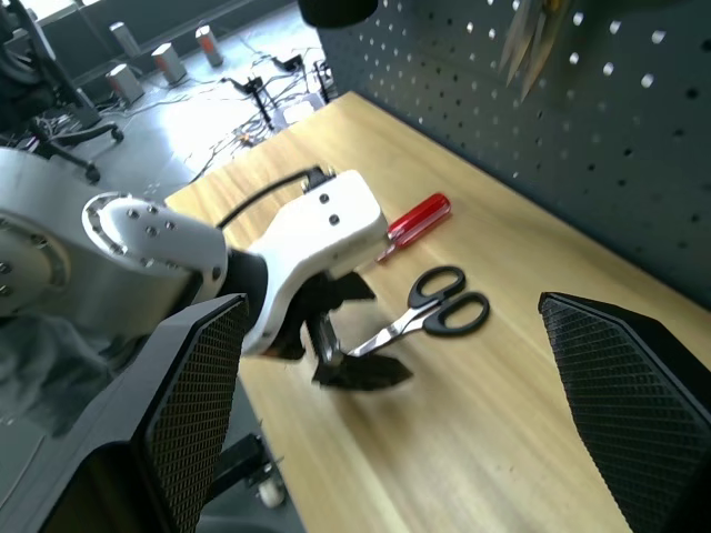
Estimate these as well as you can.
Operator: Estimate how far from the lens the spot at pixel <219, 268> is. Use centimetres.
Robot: The spot at pixel <219, 268> sits about 22.6 centimetres away.
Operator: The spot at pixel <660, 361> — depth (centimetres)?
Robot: About 6.7 centimetres.
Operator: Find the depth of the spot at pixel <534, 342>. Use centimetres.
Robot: Roughly 30.4 centimetres from the viewpoint.
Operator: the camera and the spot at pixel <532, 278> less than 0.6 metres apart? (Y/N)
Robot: Y.
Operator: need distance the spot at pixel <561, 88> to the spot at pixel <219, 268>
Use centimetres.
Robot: ~24.8 centimetres
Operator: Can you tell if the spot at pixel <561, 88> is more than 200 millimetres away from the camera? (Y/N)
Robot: Y.
